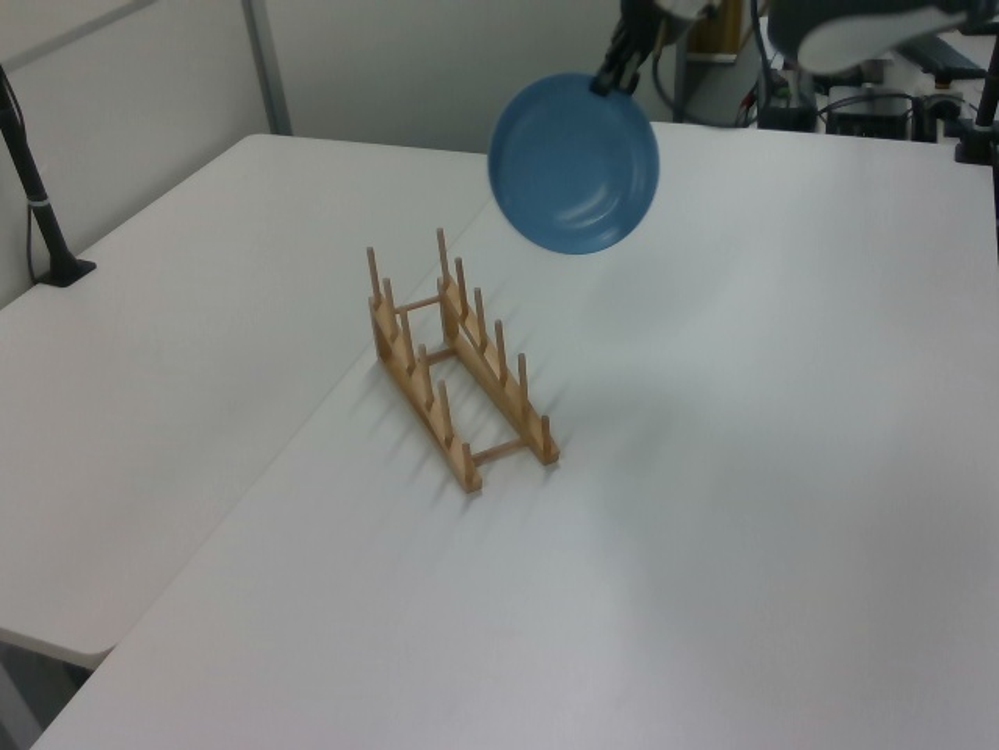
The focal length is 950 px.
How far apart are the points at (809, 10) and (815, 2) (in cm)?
0.7
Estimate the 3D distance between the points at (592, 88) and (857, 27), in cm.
34.4
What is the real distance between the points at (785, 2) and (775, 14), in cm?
1.4
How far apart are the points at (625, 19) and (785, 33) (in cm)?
18.8
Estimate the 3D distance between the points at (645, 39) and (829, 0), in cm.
21.0
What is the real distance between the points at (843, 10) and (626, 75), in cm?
24.7
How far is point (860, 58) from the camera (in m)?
0.81
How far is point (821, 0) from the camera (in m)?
0.77
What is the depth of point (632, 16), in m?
0.92
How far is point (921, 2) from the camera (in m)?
0.76
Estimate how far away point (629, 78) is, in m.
0.96
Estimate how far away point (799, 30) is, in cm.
78.6
